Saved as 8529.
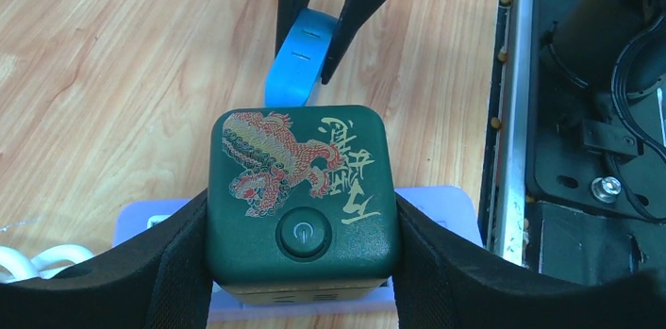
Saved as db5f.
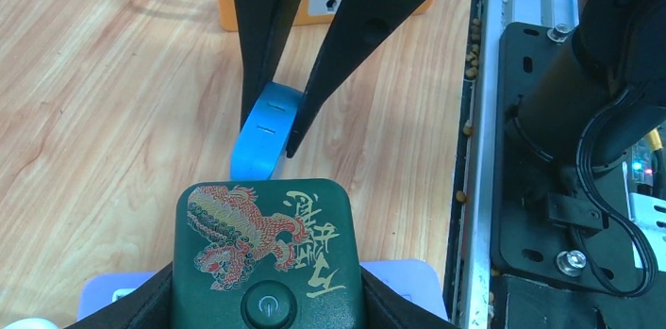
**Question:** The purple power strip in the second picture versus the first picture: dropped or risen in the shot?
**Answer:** dropped

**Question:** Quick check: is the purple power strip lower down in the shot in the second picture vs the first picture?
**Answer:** yes

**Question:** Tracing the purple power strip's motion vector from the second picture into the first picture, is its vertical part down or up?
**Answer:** up

